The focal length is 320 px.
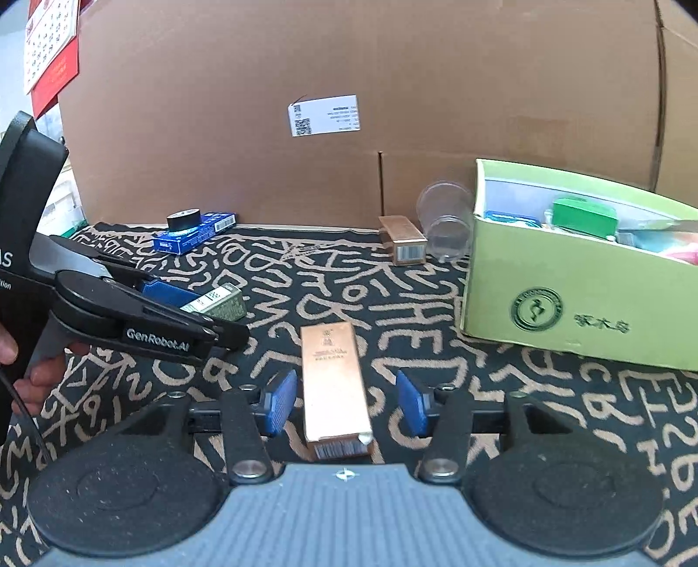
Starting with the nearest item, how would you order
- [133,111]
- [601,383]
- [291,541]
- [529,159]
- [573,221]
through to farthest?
[291,541] < [601,383] < [573,221] < [529,159] < [133,111]

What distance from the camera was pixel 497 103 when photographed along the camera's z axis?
258 millimetres

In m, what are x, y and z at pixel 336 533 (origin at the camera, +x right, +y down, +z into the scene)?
(-0.002, 0.037, 0.041)

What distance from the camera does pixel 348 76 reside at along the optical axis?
282mm

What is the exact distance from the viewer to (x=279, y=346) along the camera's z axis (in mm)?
222

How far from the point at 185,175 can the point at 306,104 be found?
0.218 meters

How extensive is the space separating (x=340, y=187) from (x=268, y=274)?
0.457 feet

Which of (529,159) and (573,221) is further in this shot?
(529,159)

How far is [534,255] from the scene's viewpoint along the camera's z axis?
0.533 feet

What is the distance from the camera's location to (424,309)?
246 mm

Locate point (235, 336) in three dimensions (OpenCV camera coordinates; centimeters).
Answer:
(-7.0, 2.4, 19.2)

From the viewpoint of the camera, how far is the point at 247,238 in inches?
15.06

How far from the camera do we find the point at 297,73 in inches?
11.47

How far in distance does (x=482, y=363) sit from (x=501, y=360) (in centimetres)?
1.4

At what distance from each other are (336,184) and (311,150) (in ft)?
0.166

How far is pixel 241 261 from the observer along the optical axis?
328 millimetres

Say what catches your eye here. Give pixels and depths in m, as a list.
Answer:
- copper box (334,384): 0.158 m

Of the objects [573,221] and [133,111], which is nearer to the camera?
[573,221]
